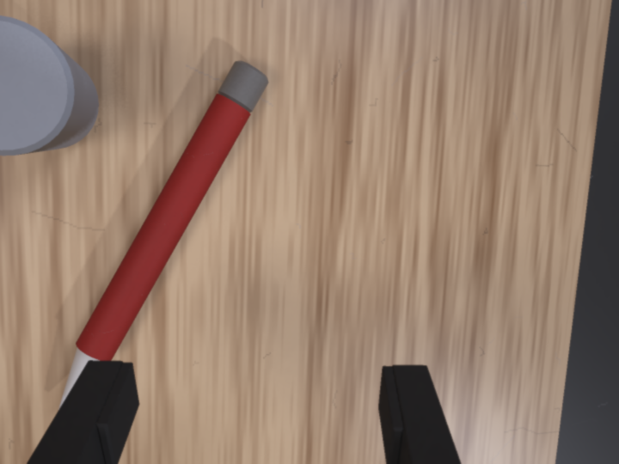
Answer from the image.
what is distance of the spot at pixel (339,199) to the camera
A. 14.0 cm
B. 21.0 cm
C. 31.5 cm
B. 21.0 cm
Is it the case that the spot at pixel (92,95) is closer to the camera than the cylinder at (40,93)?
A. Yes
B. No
B. No
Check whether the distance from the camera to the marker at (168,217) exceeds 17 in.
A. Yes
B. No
B. No
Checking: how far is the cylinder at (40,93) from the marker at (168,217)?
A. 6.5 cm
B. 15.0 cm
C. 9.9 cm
A. 6.5 cm
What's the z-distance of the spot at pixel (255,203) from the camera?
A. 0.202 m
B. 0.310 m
A. 0.202 m
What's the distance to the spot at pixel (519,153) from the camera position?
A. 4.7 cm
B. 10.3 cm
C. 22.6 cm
C. 22.6 cm
